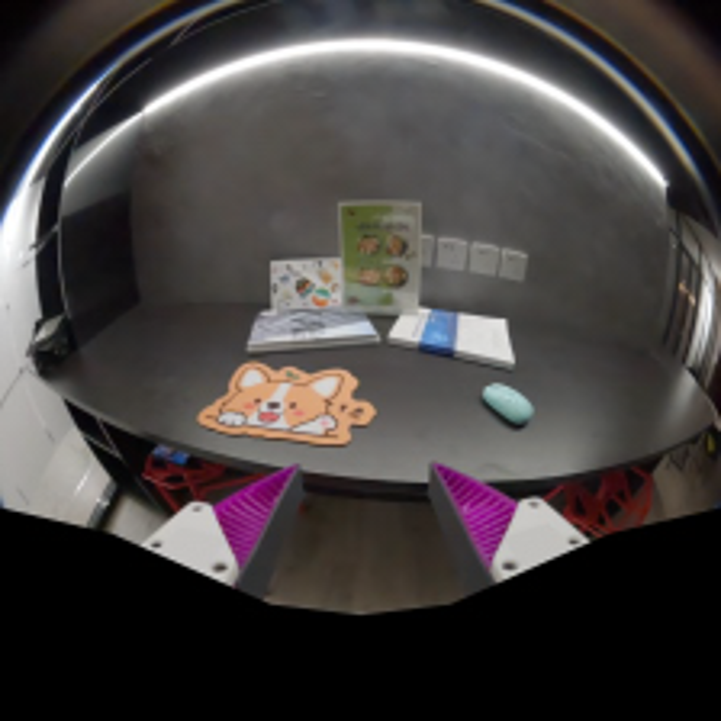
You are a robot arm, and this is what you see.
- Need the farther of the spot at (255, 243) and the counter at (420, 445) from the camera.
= spot at (255, 243)
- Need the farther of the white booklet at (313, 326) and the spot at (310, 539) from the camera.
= spot at (310, 539)
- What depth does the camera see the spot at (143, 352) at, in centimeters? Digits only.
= 58.1
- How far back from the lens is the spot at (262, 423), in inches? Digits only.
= 15.9
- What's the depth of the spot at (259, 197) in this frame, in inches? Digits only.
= 27.9
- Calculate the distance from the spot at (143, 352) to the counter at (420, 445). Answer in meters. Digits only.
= 0.707
